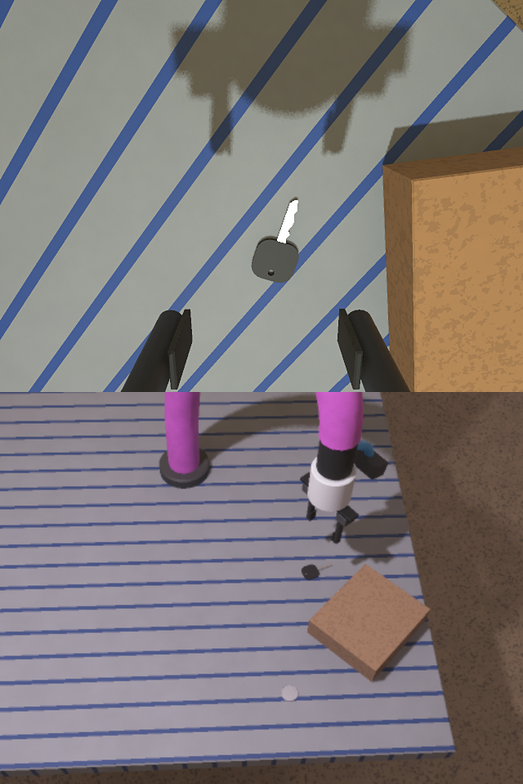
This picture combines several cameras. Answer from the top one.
[request] Which of these two is further from the camera: the box at pixel [456, 271], the key at pixel [277, 253]?
[reply] the key
[request] What is the distance between the spot at pixel [280, 216] and the box at pixel [456, 271], measured point to point in metres?
[reply] 0.094 meters
[request] how far away is the spot at pixel [172, 220] from the camera in this shot
(Unit: metres)
[reply] 0.193 meters
